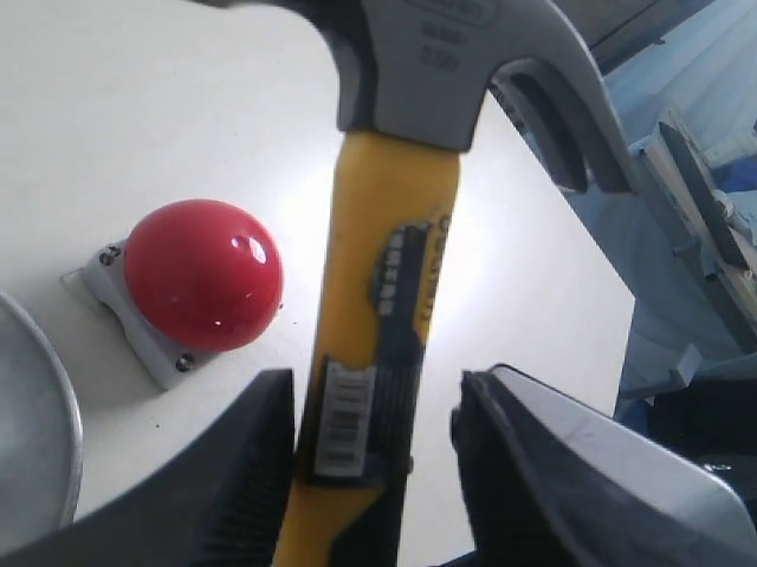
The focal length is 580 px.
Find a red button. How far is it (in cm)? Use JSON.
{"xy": [202, 275], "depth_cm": 29.2}
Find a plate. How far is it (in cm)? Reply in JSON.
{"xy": [30, 438], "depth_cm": 25.7}
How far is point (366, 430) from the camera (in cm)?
10.4
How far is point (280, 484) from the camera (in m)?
0.104
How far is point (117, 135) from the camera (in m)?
0.377
